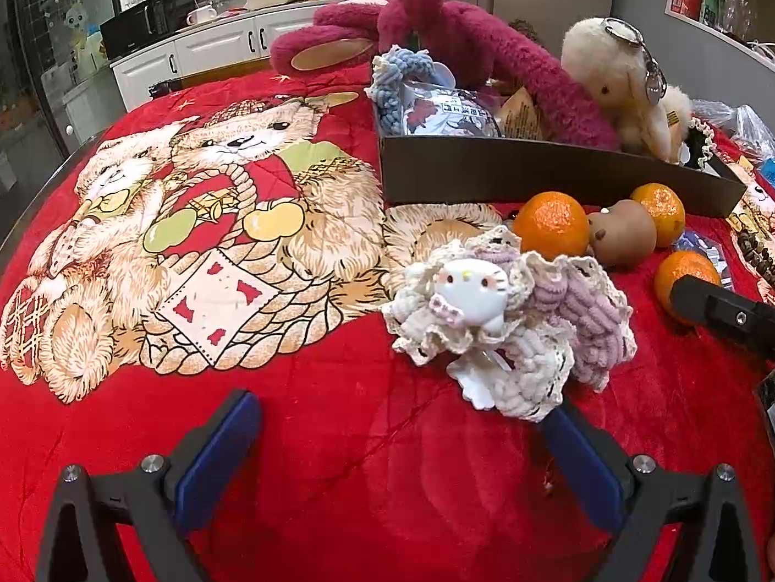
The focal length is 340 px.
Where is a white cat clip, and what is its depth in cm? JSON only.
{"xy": [470, 297], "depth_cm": 8.9}
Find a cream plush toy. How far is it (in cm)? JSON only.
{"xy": [604, 53], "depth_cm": 11.8}
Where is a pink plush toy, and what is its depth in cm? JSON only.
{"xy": [461, 36], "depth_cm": 16.8}
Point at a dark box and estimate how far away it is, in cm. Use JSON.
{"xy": [421, 168], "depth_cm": 15.6}
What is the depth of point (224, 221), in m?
0.163
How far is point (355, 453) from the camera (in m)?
0.100
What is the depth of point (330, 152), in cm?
20.4
